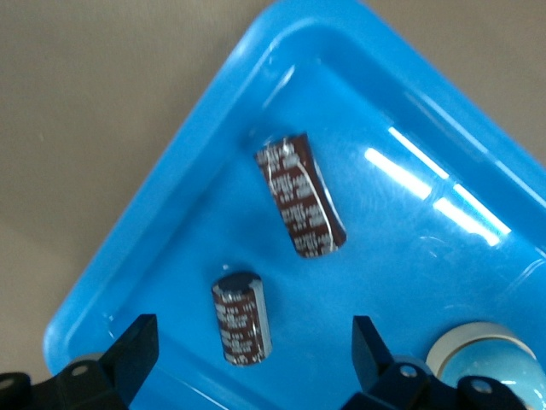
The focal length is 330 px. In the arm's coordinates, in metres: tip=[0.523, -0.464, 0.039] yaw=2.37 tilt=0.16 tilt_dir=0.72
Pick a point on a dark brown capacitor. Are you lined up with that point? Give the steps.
Dark brown capacitor: pixel (237, 294)
Spot straight below the gripper: (257, 313)
Error right in the picture ≈ -0.010 m
Error up in the picture ≈ 0.012 m
Picture right, in the arm's axes = (cos(yaw), sin(yaw)) = (cos(2.37), sin(2.37)) = (-0.717, 0.697)
Picture up, in the arm's axes = (-sin(yaw), cos(yaw)) = (-0.697, -0.717)
Move = error right × picture right + error up × picture up = -0.010 × (-0.717, 0.697) + 0.012 × (-0.697, -0.717) = (-0.001, -0.016) m
Target = tip + move = (0.523, -0.464) + (-0.001, -0.016) = (0.522, -0.480) m
Length of the move = √((-0.001)² + (-0.016)²) = 0.016 m
Lined up (within 0.02 m)? 0.016 < 0.02, so yes
